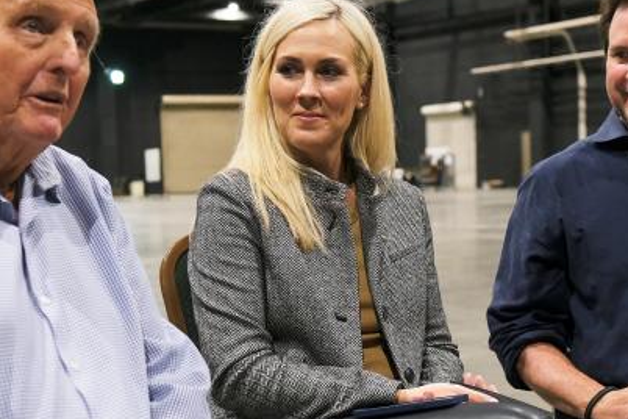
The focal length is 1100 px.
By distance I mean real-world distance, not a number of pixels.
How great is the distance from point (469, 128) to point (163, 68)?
780 centimetres

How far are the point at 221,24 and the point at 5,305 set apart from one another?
25473mm

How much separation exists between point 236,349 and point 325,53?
0.55 meters

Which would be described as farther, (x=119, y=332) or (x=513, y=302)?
(x=513, y=302)

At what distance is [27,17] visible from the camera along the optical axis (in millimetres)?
1315

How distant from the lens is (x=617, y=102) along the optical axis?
6.64 feet

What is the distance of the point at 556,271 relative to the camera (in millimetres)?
2018

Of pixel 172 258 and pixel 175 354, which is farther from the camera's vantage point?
pixel 172 258

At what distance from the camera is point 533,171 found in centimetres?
208

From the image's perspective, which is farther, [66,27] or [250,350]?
[250,350]

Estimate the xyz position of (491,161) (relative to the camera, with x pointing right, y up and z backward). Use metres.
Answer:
(3.42, 0.91, -21.51)

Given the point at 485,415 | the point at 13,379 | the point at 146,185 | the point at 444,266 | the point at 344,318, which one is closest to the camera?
the point at 13,379

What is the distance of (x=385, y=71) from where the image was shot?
1.99m

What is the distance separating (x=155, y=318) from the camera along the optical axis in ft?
5.00

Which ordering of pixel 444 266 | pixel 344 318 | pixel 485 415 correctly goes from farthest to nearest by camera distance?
1. pixel 444 266
2. pixel 344 318
3. pixel 485 415

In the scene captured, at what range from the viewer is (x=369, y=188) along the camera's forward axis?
1.99m

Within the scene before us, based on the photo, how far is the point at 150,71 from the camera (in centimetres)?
2554

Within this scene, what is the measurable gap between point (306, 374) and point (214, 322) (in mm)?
170

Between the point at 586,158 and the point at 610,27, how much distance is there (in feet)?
0.81

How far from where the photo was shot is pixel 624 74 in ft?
6.60

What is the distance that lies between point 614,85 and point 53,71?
1102 millimetres

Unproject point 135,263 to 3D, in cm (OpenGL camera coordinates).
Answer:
(-25, -8, -155)

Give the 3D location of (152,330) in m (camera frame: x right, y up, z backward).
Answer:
(-0.22, -0.17, -1.51)
